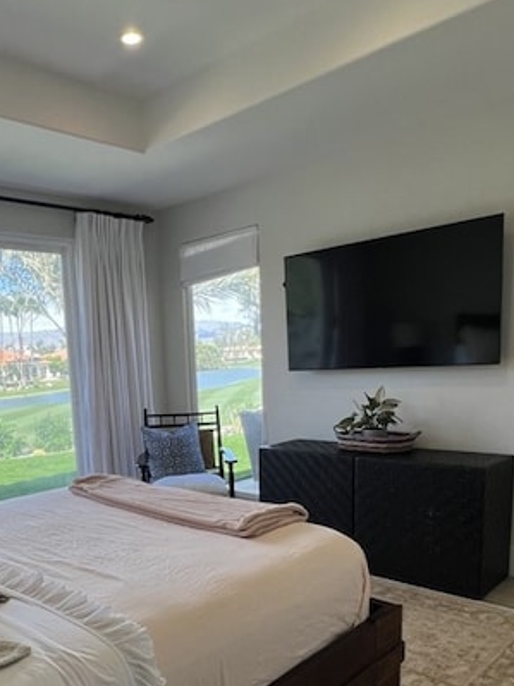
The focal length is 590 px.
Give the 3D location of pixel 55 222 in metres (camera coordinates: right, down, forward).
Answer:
(-1.59, -0.89, 4.65)

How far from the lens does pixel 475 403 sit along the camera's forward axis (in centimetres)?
375

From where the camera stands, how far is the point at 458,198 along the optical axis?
3890 millimetres

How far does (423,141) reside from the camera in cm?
402

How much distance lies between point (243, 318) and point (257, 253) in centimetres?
52

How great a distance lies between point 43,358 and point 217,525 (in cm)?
282

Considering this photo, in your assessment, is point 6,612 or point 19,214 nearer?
point 6,612

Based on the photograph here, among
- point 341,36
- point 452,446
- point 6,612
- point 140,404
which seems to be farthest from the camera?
point 140,404

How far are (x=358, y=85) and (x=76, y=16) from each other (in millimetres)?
1398

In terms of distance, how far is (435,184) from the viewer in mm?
3971

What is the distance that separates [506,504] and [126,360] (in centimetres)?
296

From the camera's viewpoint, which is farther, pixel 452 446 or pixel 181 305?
pixel 181 305

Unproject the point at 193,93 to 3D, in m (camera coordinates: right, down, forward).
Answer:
(-0.40, -1.37, 3.70)

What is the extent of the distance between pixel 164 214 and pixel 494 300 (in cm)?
290

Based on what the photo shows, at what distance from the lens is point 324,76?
126 inches

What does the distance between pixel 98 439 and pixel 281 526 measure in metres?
2.73

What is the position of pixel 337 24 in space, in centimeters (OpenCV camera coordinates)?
(33, -140, 315)

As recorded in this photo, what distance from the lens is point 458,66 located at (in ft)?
10.7

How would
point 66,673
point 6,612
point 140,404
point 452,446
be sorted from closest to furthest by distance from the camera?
point 66,673 < point 6,612 < point 452,446 < point 140,404

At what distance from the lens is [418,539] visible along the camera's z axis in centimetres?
334

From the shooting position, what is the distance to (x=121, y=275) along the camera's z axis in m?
4.93

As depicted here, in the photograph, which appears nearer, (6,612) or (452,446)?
(6,612)

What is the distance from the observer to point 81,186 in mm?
4522
